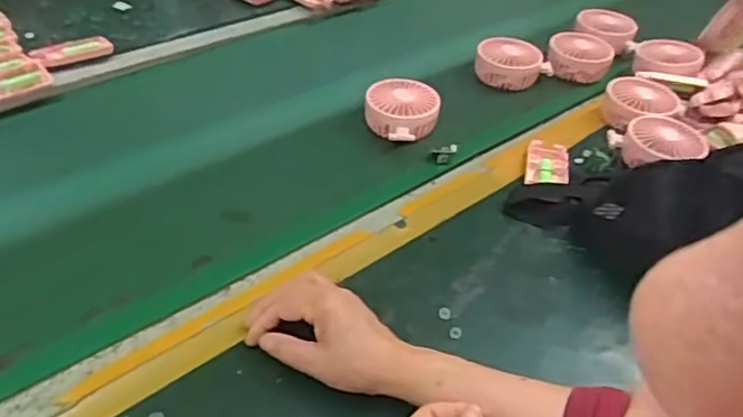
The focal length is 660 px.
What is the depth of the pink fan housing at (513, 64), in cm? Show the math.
Edge pixels: (474, 66), (550, 66)
Actual span: about 10.6 cm
Span in pixels = 550 - 474 = 76 px
Depth = focal length * actual span / span in pixels = 660 * 10.6 / 76 = 92.1 cm
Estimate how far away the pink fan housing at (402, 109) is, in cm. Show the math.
Edge pixels: (363, 108), (440, 108)
Actual span: about 9.3 cm
Span in pixels = 440 - 363 = 77 px
Depth = focal length * actual span / span in pixels = 660 * 9.3 / 77 = 79.7 cm
